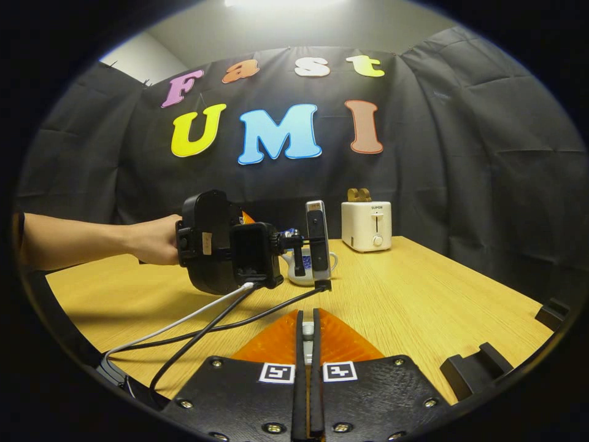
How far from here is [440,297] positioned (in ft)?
0.73

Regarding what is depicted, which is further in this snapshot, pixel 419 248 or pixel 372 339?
pixel 419 248

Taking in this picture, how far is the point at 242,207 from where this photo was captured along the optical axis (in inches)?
31.05

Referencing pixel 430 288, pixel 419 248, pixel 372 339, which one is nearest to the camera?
pixel 372 339

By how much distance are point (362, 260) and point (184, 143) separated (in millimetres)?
930

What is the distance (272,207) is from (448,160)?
74.9 centimetres

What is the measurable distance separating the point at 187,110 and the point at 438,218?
1.31 metres

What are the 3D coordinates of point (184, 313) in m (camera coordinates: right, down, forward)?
(-0.174, 0.161, 0.240)

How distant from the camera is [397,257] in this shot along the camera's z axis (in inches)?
18.16

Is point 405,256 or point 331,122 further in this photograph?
point 331,122

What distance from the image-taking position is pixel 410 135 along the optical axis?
67.4 centimetres

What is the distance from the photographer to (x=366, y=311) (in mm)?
233

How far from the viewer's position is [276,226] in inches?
31.04

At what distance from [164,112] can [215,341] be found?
4.023 feet

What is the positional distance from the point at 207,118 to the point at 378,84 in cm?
85.5

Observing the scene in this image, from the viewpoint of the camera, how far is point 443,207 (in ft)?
1.96

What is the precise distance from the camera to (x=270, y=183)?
766 mm

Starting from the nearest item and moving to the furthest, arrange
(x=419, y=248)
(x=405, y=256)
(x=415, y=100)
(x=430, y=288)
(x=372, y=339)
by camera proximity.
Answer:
(x=372, y=339) → (x=430, y=288) → (x=405, y=256) → (x=419, y=248) → (x=415, y=100)

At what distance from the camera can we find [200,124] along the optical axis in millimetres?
761

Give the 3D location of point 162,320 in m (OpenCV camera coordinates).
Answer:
(-0.202, 0.165, 0.208)

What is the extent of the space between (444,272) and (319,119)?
0.76 metres

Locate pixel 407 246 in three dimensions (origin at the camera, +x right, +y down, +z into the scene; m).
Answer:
(0.368, 0.093, 0.559)

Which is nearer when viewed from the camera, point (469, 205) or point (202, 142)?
point (469, 205)
